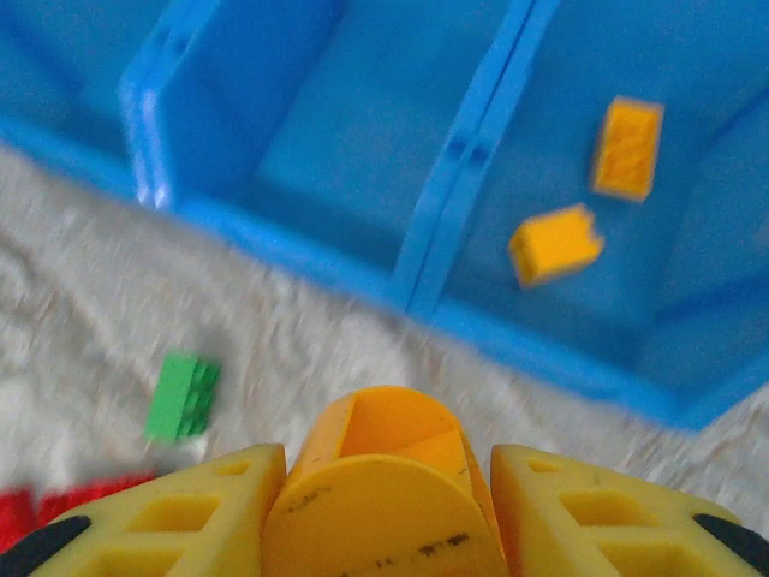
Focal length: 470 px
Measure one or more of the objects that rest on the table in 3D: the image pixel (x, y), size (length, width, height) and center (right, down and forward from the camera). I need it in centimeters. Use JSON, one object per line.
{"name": "green toy brick", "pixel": [183, 400], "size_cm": [4.7, 2.6, 3.2], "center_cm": [-11.5, 6.5, 27.6]}

